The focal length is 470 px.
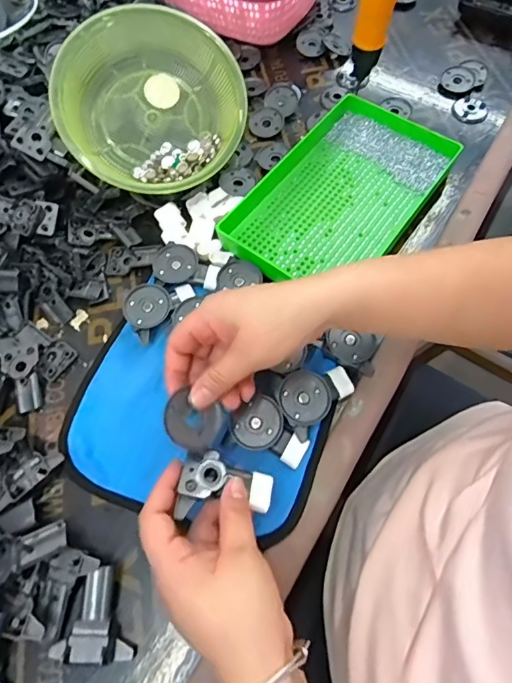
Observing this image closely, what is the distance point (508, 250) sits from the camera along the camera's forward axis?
1.120 ft

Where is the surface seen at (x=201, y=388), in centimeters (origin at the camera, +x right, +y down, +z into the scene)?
(-3.7, 2.9, 33.9)

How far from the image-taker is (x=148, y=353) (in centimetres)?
44.2

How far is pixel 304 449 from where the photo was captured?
0.405m

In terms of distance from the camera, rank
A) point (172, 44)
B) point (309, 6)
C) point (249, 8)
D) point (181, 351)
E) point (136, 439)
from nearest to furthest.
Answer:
point (181, 351) → point (136, 439) → point (172, 44) → point (249, 8) → point (309, 6)

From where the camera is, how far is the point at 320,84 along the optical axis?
22.35 inches

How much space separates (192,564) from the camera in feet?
1.014

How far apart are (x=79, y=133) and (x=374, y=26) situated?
31.4 cm

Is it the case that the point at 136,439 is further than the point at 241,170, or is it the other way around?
the point at 241,170

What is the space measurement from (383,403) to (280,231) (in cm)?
19.4

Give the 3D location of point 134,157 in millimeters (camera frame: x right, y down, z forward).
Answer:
(-138, -211, 507)

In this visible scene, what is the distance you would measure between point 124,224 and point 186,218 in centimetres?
6.6

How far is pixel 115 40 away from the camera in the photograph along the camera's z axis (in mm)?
514

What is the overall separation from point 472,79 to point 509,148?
0.112 meters

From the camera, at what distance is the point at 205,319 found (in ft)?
1.078

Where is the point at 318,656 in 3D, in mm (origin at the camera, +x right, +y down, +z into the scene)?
(52, 256, 447)

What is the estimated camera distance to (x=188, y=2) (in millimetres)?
567

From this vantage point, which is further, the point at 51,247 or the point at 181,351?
the point at 51,247

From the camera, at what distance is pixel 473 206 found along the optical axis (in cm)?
47.9

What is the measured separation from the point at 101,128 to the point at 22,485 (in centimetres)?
35.8

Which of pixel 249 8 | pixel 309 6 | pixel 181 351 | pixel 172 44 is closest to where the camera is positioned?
pixel 181 351

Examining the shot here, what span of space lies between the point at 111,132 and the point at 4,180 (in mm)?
123

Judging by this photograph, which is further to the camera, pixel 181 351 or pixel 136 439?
pixel 136 439
